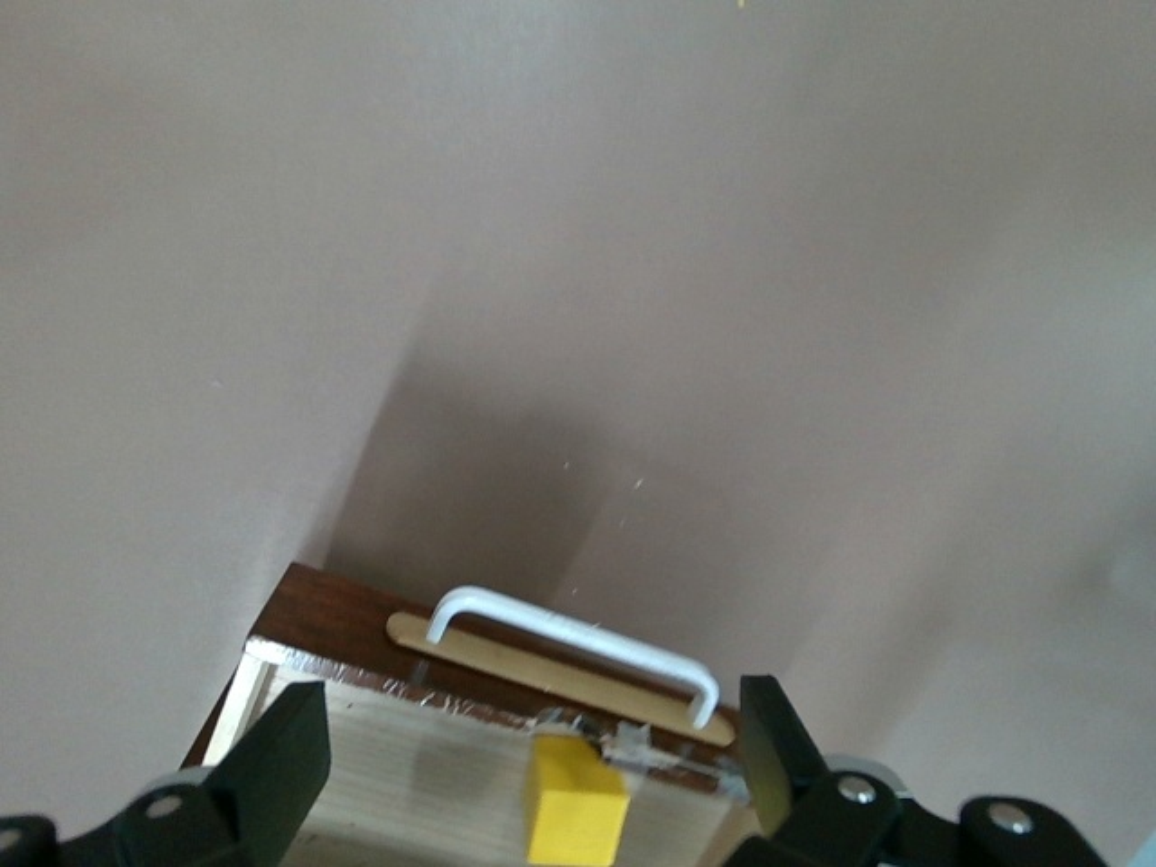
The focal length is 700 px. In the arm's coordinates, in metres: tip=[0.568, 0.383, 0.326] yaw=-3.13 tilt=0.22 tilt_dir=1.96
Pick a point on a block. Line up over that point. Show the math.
Block: at (578, 822)
Going straight down, the gripper lands at: (520, 374)
Offset right in the picture ≈ 0.021 m
Offset up in the picture ≈ -0.209 m
Picture right, in the arm's axes = (cos(yaw), sin(yaw)) = (cos(-3.13), sin(-3.13)) = (-1.000, -0.012)
Picture up, in the arm's axes = (-sin(yaw), cos(yaw)) = (0.012, -1.000)
Move = offset right × picture right + offset up × picture up = 0.021 × (-1.000, -0.012) + (-0.209) × (0.012, -1.000) = (-0.024, 0.209) m
Target = tip + move = (0.568, 0.383) + (-0.024, 0.209) = (0.544, 0.592) m
Length of the move = √((-0.024)² + 0.209²) = 0.210 m
Lined up before moving (within 0.02 m)? 0.210 ≥ 0.02, so no
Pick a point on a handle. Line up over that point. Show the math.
Handle: at (578, 642)
Going straight down, the gripper lands at: (520, 374)
Offset right in the picture ≈ 0.025 m
Offset up in the picture ≈ -0.109 m
Picture right, in the arm's axes = (cos(yaw), sin(yaw)) = (cos(-3.13), sin(-3.13)) = (-1.000, -0.012)
Picture up, in the arm's axes = (-sin(yaw), cos(yaw)) = (0.012, -1.000)
Move = offset right × picture right + offset up × picture up = 0.025 × (-1.000, -0.012) + (-0.109) × (0.012, -1.000) = (-0.026, 0.109) m
Target = tip + move = (0.568, 0.383) + (-0.026, 0.109) = (0.542, 0.492) m
Length of the move = √((-0.026)² + 0.109²) = 0.112 m
Lined up before moving (within 0.02 m)? 0.112 ≥ 0.02, so no
